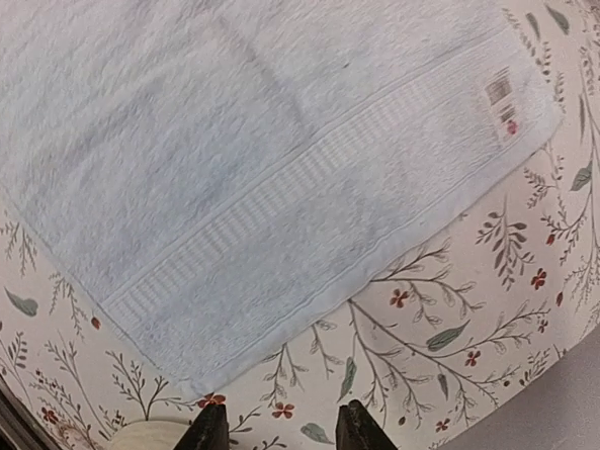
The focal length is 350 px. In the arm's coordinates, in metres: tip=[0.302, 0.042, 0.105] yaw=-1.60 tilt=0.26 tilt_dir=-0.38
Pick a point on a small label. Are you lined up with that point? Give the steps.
Small label: at (500, 96)
Spot straight below the gripper: (264, 301)
Gap right in the picture ≈ 0.154 m
Gap up in the picture ≈ 0.123 m
Picture right, in the arm's axes = (cos(yaw), sin(yaw)) = (cos(-1.60), sin(-1.60)) = (-0.029, -1.000)
Picture up, in the arm's axes = (-sin(yaw), cos(yaw)) = (1.000, -0.029)
Move = gap right · picture right + gap up · picture up = 0.154 · (-0.029, -1.000) + 0.123 · (1.000, -0.029) = (0.119, -0.158) m
New position = tip + move = (0.302, 0.042) + (0.119, -0.158) = (0.421, -0.116) m
Distance to move = √(0.119² + (-0.158)²) = 0.198 m
Lined up (within 0.02 m)? 0.198 ≥ 0.02, so no
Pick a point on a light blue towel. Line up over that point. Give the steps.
Light blue towel: at (221, 162)
Spot straight below the gripper: (264, 301)
Gap right in the picture ≈ -0.020 m
Gap up in the picture ≈ 0.076 m
Picture right, in the arm's axes = (cos(yaw), sin(yaw)) = (cos(-1.60), sin(-1.60)) = (-0.029, -1.000)
Picture up, in the arm's axes = (-sin(yaw), cos(yaw)) = (1.000, -0.029)
Move = gap right · picture right + gap up · picture up = -0.020 · (-0.029, -1.000) + 0.076 · (1.000, -0.029) = (0.077, 0.018) m
New position = tip + move = (0.302, 0.042) + (0.077, 0.018) = (0.379, 0.060) m
Distance to move = √(0.077² + 0.018²) = 0.079 m
Lined up before the move (within 0.02 m)? 0.079 ≥ 0.02, so no
